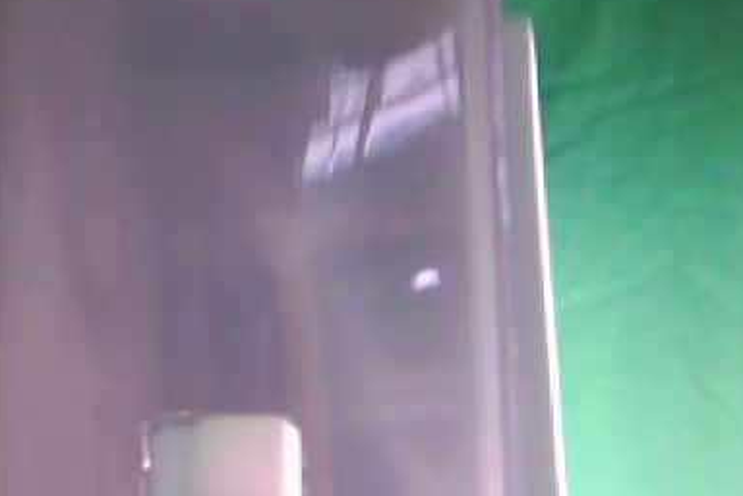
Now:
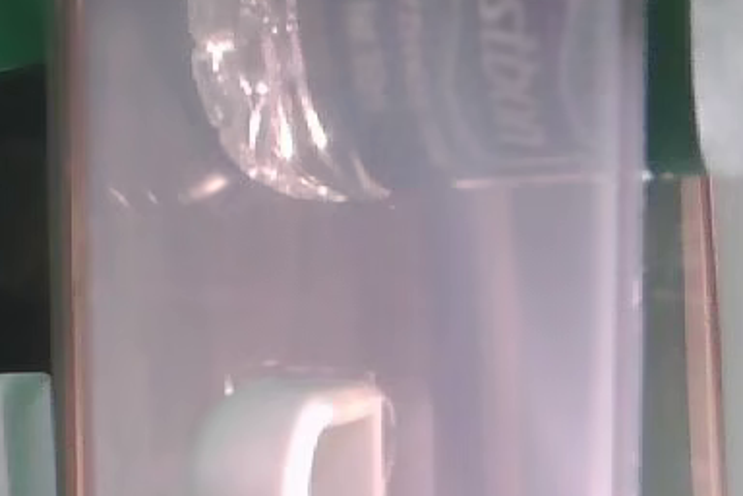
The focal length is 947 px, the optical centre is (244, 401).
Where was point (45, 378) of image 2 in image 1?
out of view
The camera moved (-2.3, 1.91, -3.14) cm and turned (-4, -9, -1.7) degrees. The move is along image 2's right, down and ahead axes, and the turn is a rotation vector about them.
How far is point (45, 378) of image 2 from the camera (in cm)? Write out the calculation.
Match in image 1: out of view, so can't triangulate
Depth by eye: about 33.2 cm
